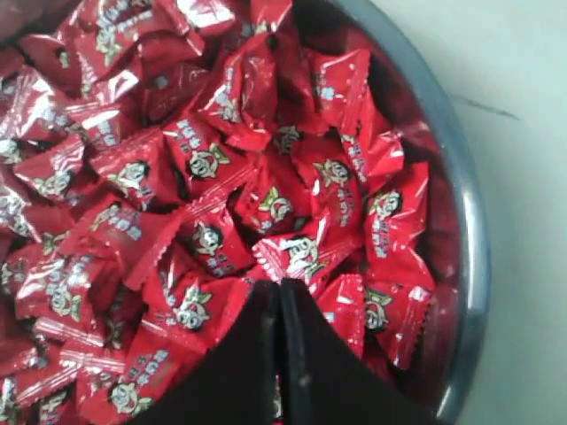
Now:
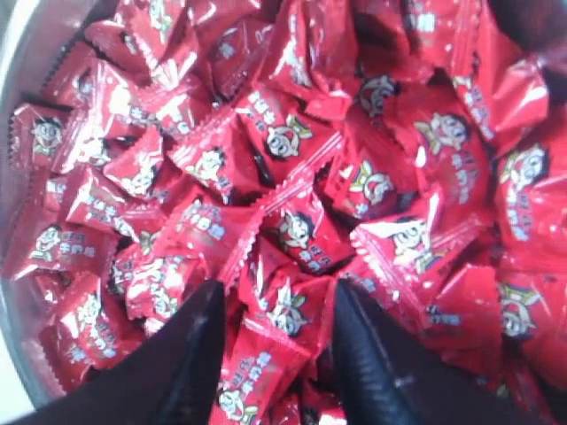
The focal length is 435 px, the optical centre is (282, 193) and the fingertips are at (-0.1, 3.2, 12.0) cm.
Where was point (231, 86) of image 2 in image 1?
[160, 112]
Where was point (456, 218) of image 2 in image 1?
[337, 237]
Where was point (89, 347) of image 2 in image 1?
out of view
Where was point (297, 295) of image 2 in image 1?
[204, 292]
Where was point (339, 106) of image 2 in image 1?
[259, 141]
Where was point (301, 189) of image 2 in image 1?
[215, 205]
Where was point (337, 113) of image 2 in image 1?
[257, 146]
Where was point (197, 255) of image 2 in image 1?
[111, 253]
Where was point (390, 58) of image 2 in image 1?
[299, 113]
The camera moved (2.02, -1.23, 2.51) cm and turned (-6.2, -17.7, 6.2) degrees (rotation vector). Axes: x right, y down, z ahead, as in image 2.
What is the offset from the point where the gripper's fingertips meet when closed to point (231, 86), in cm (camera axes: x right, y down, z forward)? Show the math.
Same point in image 1: (160, 112)
Lens distortion: small
Without the rotation = (160, 112) rotated by (6.2, 17.7, -6.2) degrees = (286, 73)
Shift in x = 286 - 231 = 55 px
Pixels from centre = 286 - 282 = 4 px
Depth = (focal length * move right - pixels from centre * move ahead) / shift = (435 * 2.02 - 4 * 2.51) / 55 = (878.7 - 10.04) / 55 = 868.66 / 55 = 15.8 cm
Right of the camera = (x - centre x) * depth / focal length = (231 - 282) * 15.8 / 435 = -1.9 cm
Down from the camera = (y - centre y) * depth / focal length = (86 - 193) * 15.8 / 435 = -3.9 cm
From the fingertips = (right, down, depth) - fingertips = (-1.9, -3.9, 15.8) - (-0.1, 3.2, 12.0) = (-1.8, -7.1, 3.8) cm
If I closed now, would that point be between the fingertips? no
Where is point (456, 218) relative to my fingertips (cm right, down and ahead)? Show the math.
Same point in image 1: (337, 237)
Lens distortion: small
Without the rotation = (337, 237) rotated by (6.2, 17.7, -6.2) degrees = (486, 177)
Shift in y = 177 - 218 = -41 px
Pixels from centre = 177 - 193 = -16 px
Depth = (focal length * move down - pixels from centre * move ahead) / shift = (435 * (-1.23) - (-16) * 2.51) / (-41) = (-535.05 - (-40.16)) / (-41) = -494.89 / (-41) = 12.1 cm
Right of the camera = (x - centre x) * depth / focal length = (456 - 282) * 12.1 / 435 = 4.8 cm
Down from the camera = (y - centre y) * depth / focal length = (218 - 193) * 12.1 / 435 = 0.7 cm
From the fingertips = (right, down, depth) - fingertips = (4.8, 0.7, 12.1) - (-0.1, 3.2, 12.0) = (4.9, -2.5, 0.1) cm
If I closed now, would that point be between the fingertips? no
